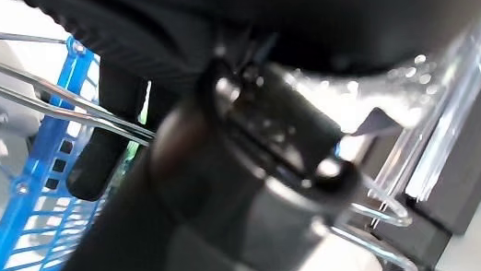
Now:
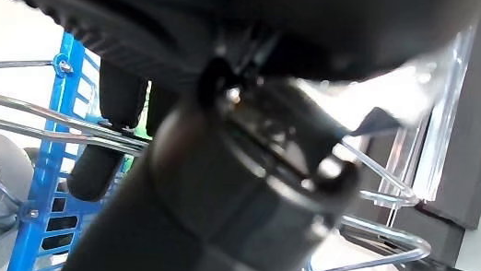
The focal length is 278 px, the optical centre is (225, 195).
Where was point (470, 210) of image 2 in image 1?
[460, 216]
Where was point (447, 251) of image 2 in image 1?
[430, 252]
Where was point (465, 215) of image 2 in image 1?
[455, 220]
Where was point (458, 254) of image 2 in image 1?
[440, 257]
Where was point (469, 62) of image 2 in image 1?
out of view
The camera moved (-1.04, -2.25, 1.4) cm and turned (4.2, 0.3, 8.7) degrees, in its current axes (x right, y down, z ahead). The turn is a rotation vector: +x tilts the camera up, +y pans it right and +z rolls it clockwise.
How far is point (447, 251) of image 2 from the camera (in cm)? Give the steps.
Same point in image 1: (430, 252)
Lens distortion: small
Without the rotation = (430, 252) rotated by (-4.2, -0.3, -8.7) degrees = (438, 241)
Parallax in y = 241 - 251 = -10 px
Pixels from centre = 241 - 195 = 46 px
Depth = (focal length * move down - pixels from centre * move ahead) / parallax = (278 * (-2.25) - 46 * 1.4) / (-10) = (-625.5 - 64.4) / (-10) = -689.9 / (-10) = 69.0 cm
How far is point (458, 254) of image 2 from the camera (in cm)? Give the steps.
Same point in image 1: (440, 257)
Lens distortion: small
Without the rotation = (440, 257) rotated by (-4.2, -0.3, -8.7) degrees = (449, 245)
Parallax in x = 449 - 458 = -9 px, too small to triangulate
Estimated depth ≈ 70.8 cm
